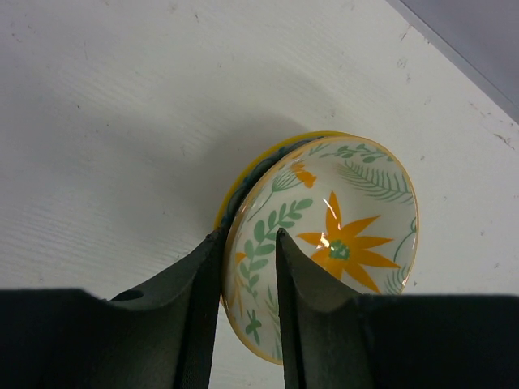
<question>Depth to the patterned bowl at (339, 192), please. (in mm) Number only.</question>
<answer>186</answer>
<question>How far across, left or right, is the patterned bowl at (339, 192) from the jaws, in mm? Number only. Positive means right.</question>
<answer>+52</answer>
